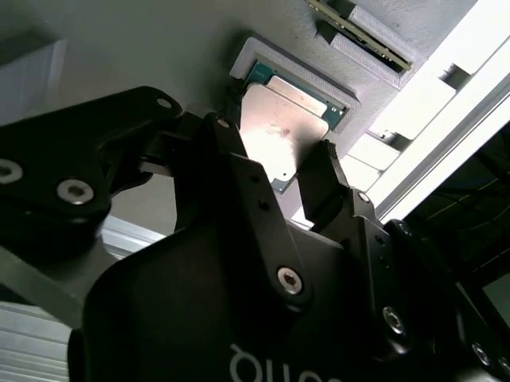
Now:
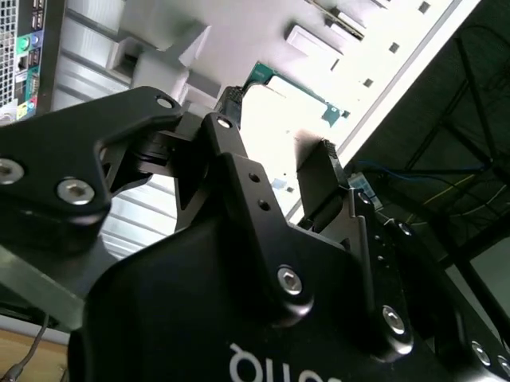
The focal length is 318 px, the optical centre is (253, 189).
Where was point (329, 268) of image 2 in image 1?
on the gripper
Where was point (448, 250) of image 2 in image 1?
[454, 274]
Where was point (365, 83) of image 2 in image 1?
[394, 146]
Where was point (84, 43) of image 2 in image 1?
out of view
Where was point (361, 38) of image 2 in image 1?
[403, 72]
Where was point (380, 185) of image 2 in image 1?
hidden
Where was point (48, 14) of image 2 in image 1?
out of view
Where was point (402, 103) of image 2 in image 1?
hidden
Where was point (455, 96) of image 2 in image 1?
hidden
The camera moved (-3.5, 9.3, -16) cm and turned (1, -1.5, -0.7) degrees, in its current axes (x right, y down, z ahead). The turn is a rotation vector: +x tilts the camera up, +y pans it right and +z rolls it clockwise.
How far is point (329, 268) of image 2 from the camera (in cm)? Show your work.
In image 1: it moves with the camera, so can't triangulate
Depth by eye ≈ 8.9 cm
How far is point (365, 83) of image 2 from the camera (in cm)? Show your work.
In image 1: (394, 146)
Lens distortion: small
With the camera's turn undone = (394, 146) rotated by (-1, 1.5, 0.7) degrees = (404, 153)
Disparity in y = 153 - 83 = 70 px
Pixels from centre = 153 - 189 = -36 px
Depth = (focal length · move down - pixels from centre · move ahead) / disparity = (318 · 9.3 - (-36) · (-16)) / 70 = (2957.4 - 576) / 70 = 2381.4 / 70 = 34.0 cm
